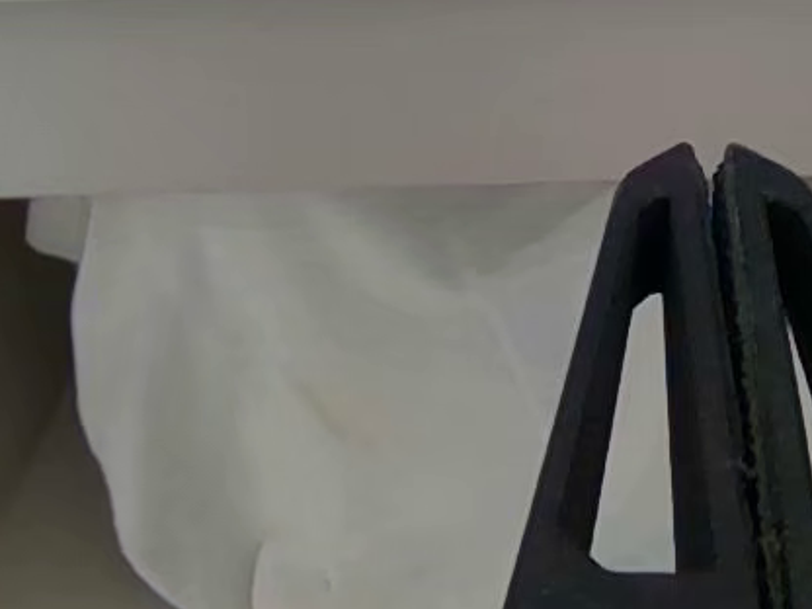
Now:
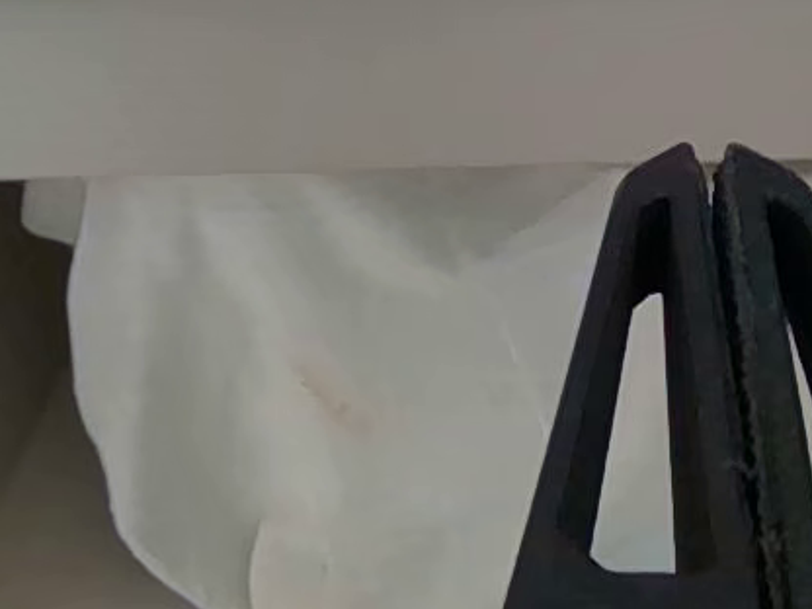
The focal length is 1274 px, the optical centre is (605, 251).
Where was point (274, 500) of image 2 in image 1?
[277, 517]
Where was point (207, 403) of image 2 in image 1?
[211, 419]
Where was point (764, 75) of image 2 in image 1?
[766, 92]
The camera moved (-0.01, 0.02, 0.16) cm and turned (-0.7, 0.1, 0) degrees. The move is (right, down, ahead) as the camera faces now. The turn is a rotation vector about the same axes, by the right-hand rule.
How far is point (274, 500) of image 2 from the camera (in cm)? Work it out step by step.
Same point in image 1: (277, 517)
Lens distortion: small
Without the rotation = (277, 517) rotated by (0.7, -0.1, 0) degrees = (275, 501)
Shift in x = 275 − 274 = 1 px, too small to triangulate
Depth by eye ≈ 72.6 cm
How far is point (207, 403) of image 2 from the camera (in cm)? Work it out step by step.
Same point in image 1: (211, 419)
Lens distortion: small
Without the rotation = (211, 419) rotated by (0.7, -0.1, 0) degrees = (209, 403)
Shift in x = 209 − 207 = 2 px, too small to triangulate
Depth by eye ≈ 69.2 cm
